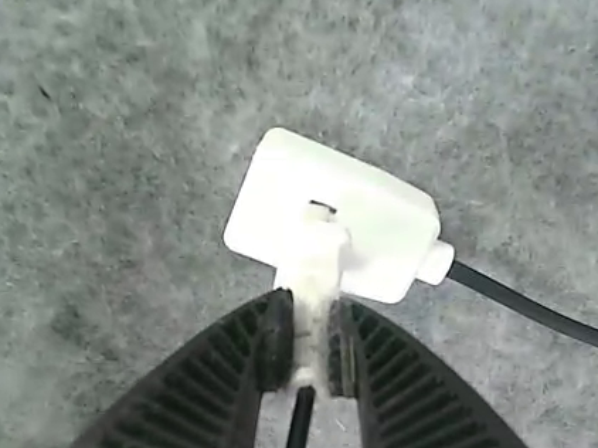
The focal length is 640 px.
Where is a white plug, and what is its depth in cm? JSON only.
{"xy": [394, 250], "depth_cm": 15.9}
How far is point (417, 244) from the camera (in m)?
0.159
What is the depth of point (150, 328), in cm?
18.9
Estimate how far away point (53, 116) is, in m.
0.167
